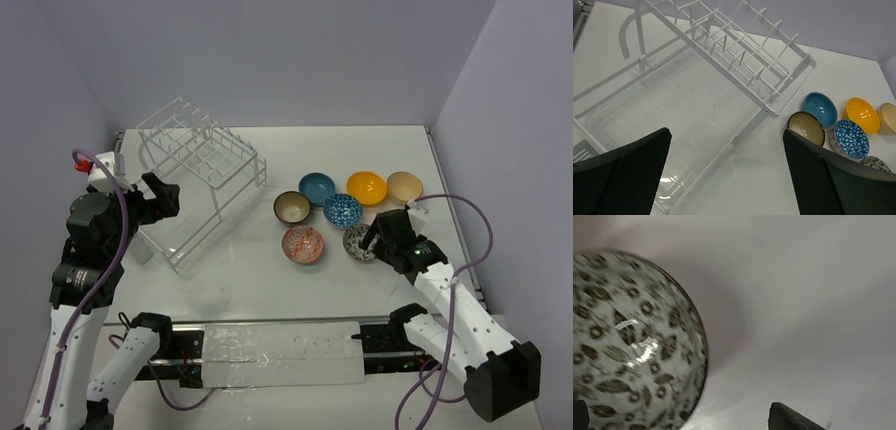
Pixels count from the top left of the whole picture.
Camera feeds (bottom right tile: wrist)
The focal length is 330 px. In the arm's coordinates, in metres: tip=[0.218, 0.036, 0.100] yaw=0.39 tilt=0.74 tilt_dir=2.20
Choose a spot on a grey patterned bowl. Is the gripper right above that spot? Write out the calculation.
Grey patterned bowl: at (614, 349)
Spot straight below the gripper: (694, 391)
Gap right in the image: about -0.069 m
Gap up in the image: about 0.018 m
Image right, in the arm's axes = (cos(yaw), sin(yaw)) = (cos(0.39), sin(0.39)) = (0.925, 0.380)
Image up, in the arm's axes = (-sin(yaw), cos(yaw)) = (-0.380, 0.925)
Move = gap right * image right + gap up * image up = -0.069 * (0.925, 0.380) + 0.018 * (-0.380, 0.925) = (-0.071, -0.010) m
Goal = tip + move = (0.218, 0.036) + (-0.071, -0.010) = (0.147, 0.026) m
Distance to move = sqrt((-0.071)^2 + (-0.010)^2) = 0.072 m
Lined up (within 0.02 m)? 0.072 >= 0.02, so no
